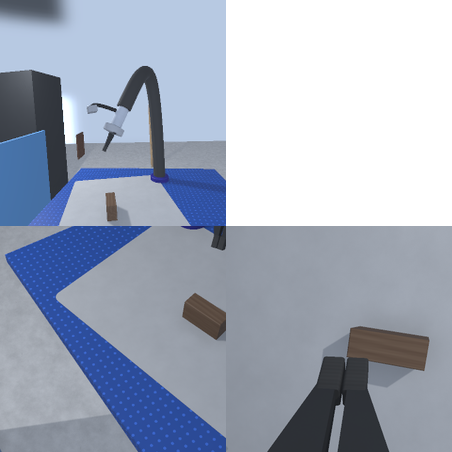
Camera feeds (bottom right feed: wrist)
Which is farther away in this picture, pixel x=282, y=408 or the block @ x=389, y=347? Pixel x=282, y=408
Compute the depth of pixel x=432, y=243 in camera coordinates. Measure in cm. 34 cm
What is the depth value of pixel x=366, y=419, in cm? 11 cm
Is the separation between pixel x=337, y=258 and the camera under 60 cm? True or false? True
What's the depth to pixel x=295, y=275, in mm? 394 mm
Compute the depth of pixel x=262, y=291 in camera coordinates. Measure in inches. 16 in
